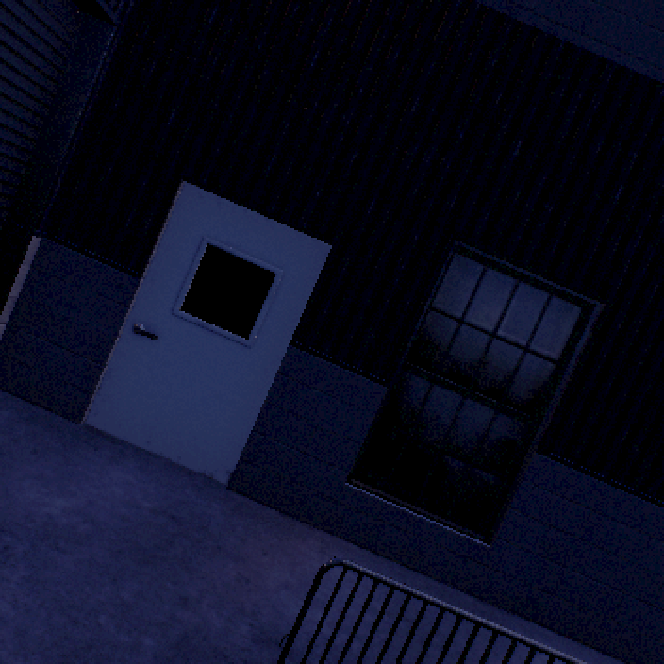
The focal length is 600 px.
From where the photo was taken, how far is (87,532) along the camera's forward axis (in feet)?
13.2

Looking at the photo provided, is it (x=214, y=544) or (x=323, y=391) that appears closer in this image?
(x=214, y=544)

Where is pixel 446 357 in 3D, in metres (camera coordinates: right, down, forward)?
(1.07, 0.23, 5.80)

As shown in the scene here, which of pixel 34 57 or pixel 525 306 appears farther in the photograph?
pixel 525 306

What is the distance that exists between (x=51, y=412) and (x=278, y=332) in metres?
2.26

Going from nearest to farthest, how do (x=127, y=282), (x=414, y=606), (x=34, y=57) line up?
(x=34, y=57) → (x=414, y=606) → (x=127, y=282)

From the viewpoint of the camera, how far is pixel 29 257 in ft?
17.7

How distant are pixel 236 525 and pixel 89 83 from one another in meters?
3.95

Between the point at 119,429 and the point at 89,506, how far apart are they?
1.46 metres

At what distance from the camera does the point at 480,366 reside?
19.1 ft

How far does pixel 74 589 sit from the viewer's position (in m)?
3.43

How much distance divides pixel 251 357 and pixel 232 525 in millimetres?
1514

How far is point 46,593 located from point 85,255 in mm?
3115

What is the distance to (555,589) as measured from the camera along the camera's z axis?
231 inches

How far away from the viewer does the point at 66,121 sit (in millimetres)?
5026

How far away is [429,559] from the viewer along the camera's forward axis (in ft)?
19.1

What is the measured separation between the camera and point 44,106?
493 centimetres

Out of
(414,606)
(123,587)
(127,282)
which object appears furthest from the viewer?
(127,282)

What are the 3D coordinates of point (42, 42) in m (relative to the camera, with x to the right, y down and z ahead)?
(-2.26, -2.25, 4.52)

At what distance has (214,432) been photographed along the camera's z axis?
18.9 ft

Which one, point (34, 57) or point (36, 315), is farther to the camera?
point (36, 315)

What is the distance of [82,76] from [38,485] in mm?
3359

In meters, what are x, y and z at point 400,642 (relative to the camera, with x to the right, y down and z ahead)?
(0.48, 2.24, 4.48)
